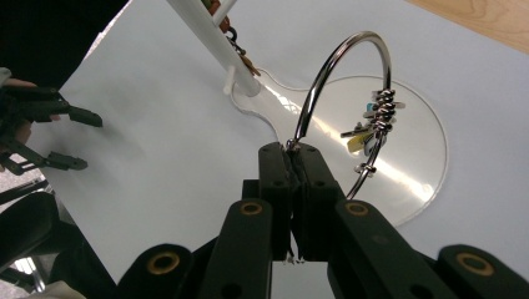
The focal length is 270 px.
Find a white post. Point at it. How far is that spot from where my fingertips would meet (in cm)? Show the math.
Where the fingertips would meet: at (285, 165), depth ≈ 11.2 cm
White post: at (202, 31), depth ≈ 21.7 cm
Ahead = object depth - fingertip depth = 21.7 - 11.2 = 10.5 cm
Right of the fingertips ≈ -5.8 cm
Down from the fingertips ≈ -10.1 cm
Distance = sqrt(ahead^2 + right^2 + down^2) = sqrt(10.5^2 + (-5.8)^2 + (-10.1)^2) = 15.7 cm
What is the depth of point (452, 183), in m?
0.265
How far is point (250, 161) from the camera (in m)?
0.333
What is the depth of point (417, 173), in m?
0.266
